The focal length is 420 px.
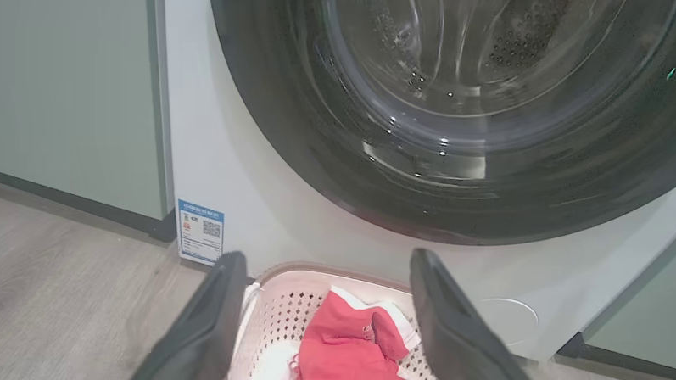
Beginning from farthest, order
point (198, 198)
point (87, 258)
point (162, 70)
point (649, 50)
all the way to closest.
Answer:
point (87, 258) > point (198, 198) > point (162, 70) > point (649, 50)

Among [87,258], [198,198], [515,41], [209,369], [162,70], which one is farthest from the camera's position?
[87,258]

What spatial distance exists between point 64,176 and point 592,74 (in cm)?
70.4

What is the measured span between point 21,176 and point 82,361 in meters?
0.322

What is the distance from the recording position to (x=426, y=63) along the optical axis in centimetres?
46.3

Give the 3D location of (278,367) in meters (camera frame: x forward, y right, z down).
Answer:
(0.542, -0.081, 0.242)

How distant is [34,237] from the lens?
0.687 metres

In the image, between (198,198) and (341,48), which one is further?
(198,198)

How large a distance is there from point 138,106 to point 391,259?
38.3 cm

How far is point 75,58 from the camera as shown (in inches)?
20.32

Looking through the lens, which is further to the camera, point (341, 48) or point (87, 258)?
point (87, 258)

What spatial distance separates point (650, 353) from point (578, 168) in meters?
0.405

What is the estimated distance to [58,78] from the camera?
538mm

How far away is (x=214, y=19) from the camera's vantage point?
41.3 cm

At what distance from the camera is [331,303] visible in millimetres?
535

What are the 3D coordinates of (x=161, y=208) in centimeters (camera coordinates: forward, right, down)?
(62.9, -26.6, 2.8)

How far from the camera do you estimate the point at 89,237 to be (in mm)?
713

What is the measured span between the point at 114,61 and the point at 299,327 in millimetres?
406

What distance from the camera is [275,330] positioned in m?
0.555

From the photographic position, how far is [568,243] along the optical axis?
1.636ft

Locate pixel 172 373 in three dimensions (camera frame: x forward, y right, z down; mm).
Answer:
(72, -30, 33)

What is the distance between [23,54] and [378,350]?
22.90 inches

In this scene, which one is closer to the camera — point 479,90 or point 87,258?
point 479,90
